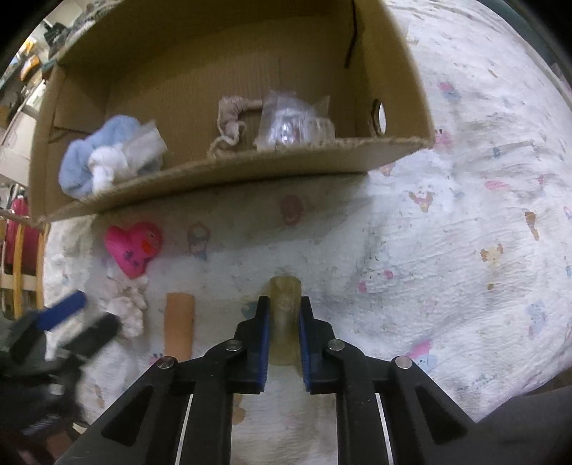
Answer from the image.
[request] Point column 405, row 321 — depth, in mm? Return JSON.
[reply] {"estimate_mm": 102}
[request] Let me know the depth of point column 427, row 366. Use mm. Return JSON.
[reply] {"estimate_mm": 91}
[request] Please give distance of point column 370, row 228 from point column 324, row 308. Use mm. Return JSON.
[reply] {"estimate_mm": 53}
[request] Checking: how far is point column 269, row 262 from my camera right now, in mm? Return JSON.
[reply] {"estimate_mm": 131}
[request] depth from camera for point column 330, row 380
Use mm. Return JSON.
[reply] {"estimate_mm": 64}
[request] what depth is point column 370, row 228 at
Use mm. Return JSON.
[reply] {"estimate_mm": 120}
[request] Point column 187, row 233 farther than point column 324, row 308 by, in mm? Return JSON.
[reply] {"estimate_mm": 27}
